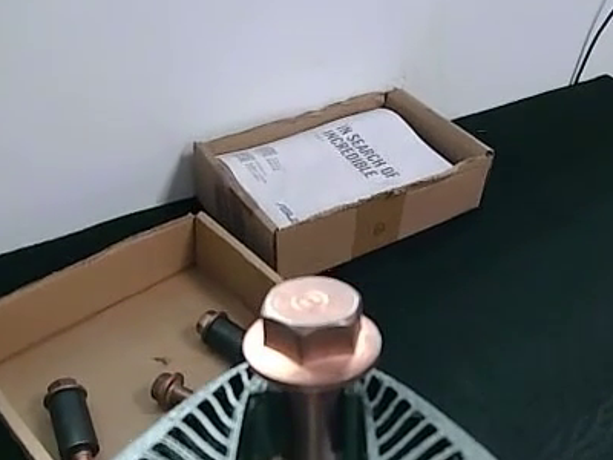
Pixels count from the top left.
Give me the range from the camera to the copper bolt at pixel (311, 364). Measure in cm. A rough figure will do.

12

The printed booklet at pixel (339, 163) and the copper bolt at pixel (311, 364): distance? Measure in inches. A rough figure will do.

17

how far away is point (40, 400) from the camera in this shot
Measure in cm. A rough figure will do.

39

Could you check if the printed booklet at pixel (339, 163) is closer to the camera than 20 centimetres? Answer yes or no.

No

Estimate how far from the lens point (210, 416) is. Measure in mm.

111

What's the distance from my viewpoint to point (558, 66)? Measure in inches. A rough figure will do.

29

